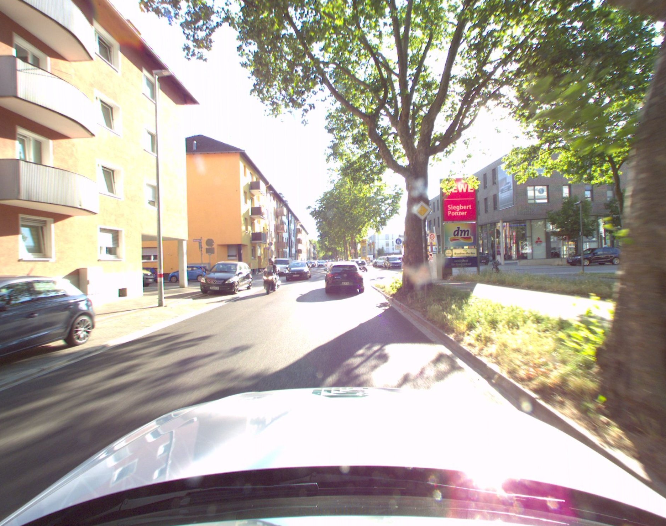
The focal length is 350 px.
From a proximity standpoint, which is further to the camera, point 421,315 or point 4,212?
point 4,212

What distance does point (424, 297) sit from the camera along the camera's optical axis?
34.3 feet

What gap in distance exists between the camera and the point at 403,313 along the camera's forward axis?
9.82 meters

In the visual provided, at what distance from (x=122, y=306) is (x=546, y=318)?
13225mm

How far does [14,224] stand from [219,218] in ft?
80.6

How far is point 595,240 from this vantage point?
134 ft

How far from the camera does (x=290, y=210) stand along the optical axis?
72258mm

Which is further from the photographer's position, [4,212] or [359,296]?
[359,296]

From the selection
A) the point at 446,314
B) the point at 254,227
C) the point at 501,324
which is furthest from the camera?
the point at 254,227

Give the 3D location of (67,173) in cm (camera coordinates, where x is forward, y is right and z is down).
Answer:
(1061, -813, -271)

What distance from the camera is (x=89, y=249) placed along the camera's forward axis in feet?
43.0

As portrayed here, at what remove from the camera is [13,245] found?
33.2ft

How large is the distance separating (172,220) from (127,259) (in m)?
4.71

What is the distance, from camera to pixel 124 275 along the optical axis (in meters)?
15.2

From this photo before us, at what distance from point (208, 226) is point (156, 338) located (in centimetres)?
2880

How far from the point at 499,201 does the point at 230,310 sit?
1564 inches

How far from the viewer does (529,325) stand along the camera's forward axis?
5.72 metres

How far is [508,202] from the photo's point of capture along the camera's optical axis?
39884 mm

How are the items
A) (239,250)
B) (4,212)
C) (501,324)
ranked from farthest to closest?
(239,250) → (4,212) → (501,324)

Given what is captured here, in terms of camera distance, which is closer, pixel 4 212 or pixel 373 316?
pixel 373 316

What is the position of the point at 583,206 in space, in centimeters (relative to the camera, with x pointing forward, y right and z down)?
(3382, 2485, -550)

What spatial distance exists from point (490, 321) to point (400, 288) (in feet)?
21.4

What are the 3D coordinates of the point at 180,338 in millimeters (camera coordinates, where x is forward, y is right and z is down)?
(7272, -3178, 1549)
